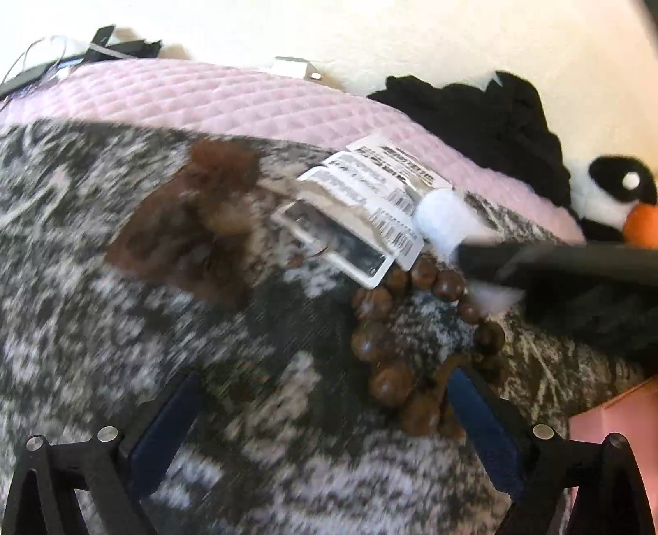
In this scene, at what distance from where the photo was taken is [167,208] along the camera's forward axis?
9.9 centimetres

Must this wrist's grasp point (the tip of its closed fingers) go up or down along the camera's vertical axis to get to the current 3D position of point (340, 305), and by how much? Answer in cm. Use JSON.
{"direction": "up", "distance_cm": 2.1}

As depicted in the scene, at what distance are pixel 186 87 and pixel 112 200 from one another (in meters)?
0.15

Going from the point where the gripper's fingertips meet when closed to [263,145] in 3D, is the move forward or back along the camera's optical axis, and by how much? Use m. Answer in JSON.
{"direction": "forward", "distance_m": 0.027}

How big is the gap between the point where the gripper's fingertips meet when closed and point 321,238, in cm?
5.1

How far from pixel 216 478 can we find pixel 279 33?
43.2 cm

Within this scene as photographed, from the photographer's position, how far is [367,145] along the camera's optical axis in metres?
0.19

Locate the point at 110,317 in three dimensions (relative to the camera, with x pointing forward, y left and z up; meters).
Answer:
(0.083, 0.081, -0.017)

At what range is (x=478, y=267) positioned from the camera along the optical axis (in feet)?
0.35

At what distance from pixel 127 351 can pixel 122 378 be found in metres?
0.01

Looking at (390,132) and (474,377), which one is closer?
(474,377)

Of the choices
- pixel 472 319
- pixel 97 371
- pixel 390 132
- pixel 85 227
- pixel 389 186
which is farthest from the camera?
pixel 390 132

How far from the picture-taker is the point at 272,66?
28.8 centimetres

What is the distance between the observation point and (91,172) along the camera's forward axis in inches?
4.18

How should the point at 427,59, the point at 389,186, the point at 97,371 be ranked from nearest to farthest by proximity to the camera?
1. the point at 97,371
2. the point at 389,186
3. the point at 427,59

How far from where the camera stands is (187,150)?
0.448 ft

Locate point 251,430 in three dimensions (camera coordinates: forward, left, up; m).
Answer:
(0.084, 0.025, -0.054)

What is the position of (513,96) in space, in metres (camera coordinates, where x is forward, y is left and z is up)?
(0.294, -0.288, 0.271)

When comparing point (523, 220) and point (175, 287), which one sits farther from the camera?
point (523, 220)

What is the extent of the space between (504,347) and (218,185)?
182 mm

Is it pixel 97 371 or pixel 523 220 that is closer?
pixel 97 371

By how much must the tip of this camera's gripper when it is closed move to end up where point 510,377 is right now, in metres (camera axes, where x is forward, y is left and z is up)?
(0.003, -0.111, -0.027)

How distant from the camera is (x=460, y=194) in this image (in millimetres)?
213

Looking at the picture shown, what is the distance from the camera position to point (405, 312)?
0.13m

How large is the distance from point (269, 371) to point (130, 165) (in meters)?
0.13

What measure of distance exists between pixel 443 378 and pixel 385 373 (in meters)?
0.03

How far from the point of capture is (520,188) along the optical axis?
31.6 centimetres
